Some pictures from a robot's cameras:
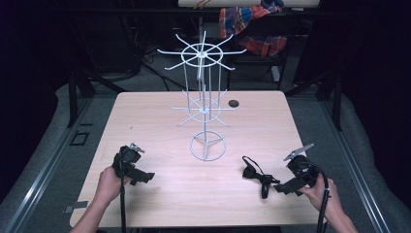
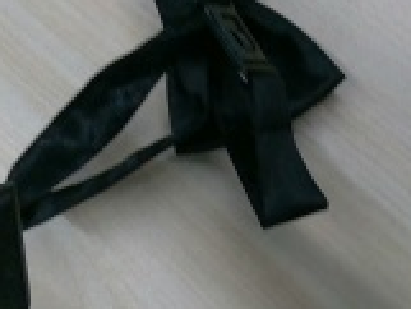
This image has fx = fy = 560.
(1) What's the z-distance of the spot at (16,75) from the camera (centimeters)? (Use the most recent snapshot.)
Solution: approx. 17.1 cm
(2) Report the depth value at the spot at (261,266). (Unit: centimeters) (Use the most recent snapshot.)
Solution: approx. 15.2 cm
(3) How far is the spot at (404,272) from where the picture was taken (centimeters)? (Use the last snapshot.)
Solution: approx. 14.5 cm
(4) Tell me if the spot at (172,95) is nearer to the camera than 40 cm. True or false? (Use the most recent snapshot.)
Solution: true
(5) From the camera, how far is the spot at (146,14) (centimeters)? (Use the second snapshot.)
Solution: approx. 16.6 cm
